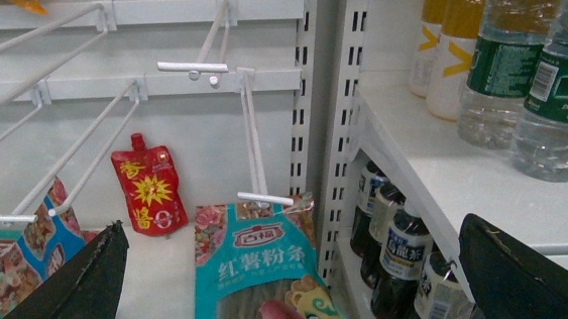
(1) How much distance separates the camera from the green label @ (501, 72), in cm? Number only.
Solution: 39.1
(2) If I wanted my jaws lined up with the green label @ (501, 72), how far would I slide sideways, in cm?
Solution: right by 23.6
